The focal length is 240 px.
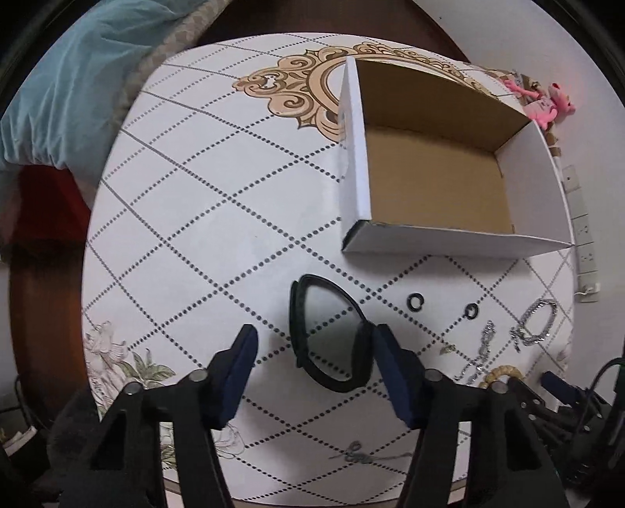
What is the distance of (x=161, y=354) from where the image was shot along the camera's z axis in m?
0.148

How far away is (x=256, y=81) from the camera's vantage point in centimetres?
18.5

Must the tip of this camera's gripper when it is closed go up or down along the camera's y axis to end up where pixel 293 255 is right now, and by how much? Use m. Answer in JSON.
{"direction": "up", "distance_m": 0.041}

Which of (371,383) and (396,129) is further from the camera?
(396,129)

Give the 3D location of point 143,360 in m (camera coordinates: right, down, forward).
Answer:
(-0.138, 0.076, 0.146)

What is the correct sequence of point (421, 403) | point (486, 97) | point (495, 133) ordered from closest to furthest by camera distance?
point (421, 403) < point (486, 97) < point (495, 133)

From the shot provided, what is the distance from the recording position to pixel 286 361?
15.1cm

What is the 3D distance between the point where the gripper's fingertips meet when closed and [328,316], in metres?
0.028

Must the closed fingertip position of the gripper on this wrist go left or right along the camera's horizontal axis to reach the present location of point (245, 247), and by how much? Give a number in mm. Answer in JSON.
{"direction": "left", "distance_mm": 47}

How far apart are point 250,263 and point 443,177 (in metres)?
0.169

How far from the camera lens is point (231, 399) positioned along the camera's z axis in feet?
0.240

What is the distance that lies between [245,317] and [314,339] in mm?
48

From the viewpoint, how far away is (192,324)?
0.152 metres

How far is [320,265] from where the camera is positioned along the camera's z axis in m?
0.161

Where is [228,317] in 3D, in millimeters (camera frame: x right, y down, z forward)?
(-58, 36, 154)

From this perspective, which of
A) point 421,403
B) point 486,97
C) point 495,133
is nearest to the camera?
point 421,403

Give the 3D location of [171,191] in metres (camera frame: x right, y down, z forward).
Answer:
(-0.118, -0.061, 0.166)

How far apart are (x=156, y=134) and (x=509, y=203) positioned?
0.353m

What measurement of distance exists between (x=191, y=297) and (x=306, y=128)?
16.1 centimetres

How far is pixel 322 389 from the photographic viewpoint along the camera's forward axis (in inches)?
5.87

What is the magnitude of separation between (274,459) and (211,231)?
18.2 centimetres

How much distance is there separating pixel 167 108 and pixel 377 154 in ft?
0.732

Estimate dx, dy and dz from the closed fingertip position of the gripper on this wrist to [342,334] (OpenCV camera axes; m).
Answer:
(0.019, 0.011, 0.024)

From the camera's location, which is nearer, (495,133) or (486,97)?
(486,97)

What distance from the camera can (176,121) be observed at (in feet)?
0.580

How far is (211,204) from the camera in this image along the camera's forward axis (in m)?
0.165

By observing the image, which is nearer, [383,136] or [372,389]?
[372,389]
